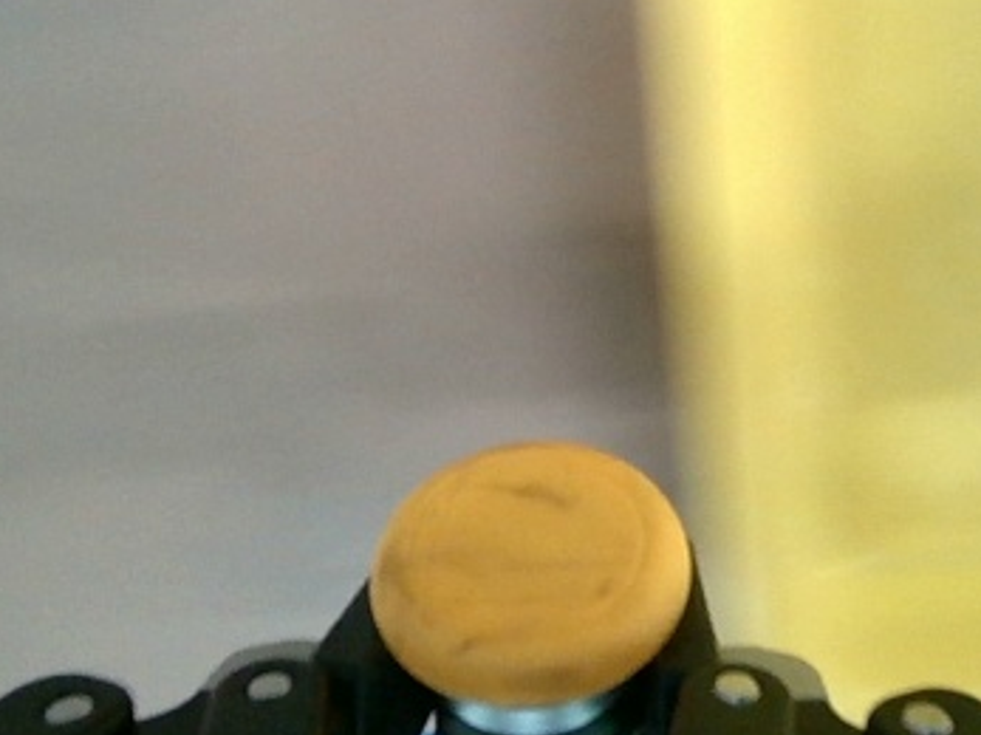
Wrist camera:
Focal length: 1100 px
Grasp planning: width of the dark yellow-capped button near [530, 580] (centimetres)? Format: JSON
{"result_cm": 3.5}
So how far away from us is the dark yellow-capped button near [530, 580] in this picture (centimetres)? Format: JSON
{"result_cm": 11.7}
